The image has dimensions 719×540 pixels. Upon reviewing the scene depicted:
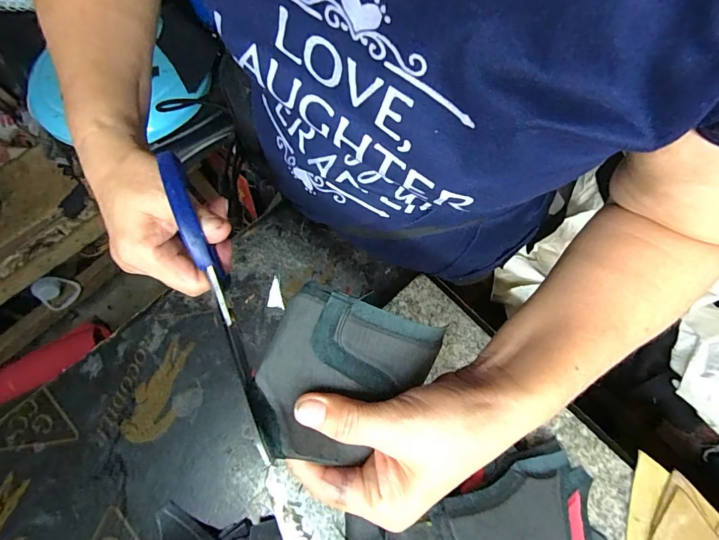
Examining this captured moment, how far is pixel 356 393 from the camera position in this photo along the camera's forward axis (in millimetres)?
204

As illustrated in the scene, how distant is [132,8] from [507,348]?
0.356 metres

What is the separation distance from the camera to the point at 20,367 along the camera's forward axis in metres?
1.044

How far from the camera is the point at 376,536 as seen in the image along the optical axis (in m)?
0.294

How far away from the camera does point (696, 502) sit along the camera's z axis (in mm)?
316

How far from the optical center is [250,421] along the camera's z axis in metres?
0.381

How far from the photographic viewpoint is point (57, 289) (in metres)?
0.959

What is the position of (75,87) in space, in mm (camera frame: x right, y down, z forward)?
(-185, -119, 241)

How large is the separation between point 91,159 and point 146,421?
0.907 ft

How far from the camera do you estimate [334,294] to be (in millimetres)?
213

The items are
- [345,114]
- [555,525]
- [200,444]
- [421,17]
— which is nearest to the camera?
[421,17]

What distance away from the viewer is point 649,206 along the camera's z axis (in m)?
0.234

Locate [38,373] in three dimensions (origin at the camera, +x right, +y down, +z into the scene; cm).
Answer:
(-95.3, 30.6, 109.7)

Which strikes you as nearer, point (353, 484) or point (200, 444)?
point (353, 484)

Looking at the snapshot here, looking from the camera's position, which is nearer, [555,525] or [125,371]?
[555,525]

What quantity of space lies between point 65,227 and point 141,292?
16.27 inches

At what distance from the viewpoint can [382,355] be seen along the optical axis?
210 mm

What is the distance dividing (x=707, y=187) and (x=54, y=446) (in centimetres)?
57.1

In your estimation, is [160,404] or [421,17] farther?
[160,404]

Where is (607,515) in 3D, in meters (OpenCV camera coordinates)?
(0.216, 0.213, 0.323)

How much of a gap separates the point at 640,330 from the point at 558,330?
0.052 metres

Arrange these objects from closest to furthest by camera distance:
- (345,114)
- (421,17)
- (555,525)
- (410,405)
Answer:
(421,17)
(410,405)
(345,114)
(555,525)

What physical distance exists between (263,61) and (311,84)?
0.125ft
